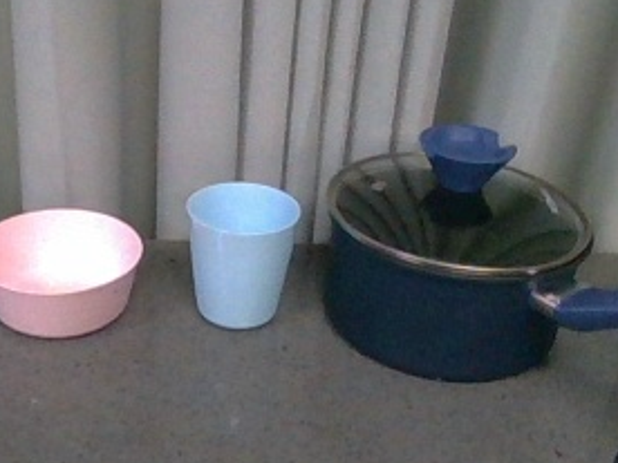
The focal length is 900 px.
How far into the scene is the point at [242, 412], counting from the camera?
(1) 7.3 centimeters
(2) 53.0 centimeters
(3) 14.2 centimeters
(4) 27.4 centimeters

(2)

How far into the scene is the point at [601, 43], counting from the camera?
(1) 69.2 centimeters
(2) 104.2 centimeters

(1)

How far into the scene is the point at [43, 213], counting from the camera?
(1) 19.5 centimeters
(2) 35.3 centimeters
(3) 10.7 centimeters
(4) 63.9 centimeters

(4)

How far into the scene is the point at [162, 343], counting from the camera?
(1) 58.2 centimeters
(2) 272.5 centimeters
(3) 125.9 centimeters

(1)

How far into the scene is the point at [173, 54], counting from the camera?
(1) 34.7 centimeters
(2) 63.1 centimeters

(2)

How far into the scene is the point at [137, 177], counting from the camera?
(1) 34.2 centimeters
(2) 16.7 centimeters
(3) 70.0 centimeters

(3)

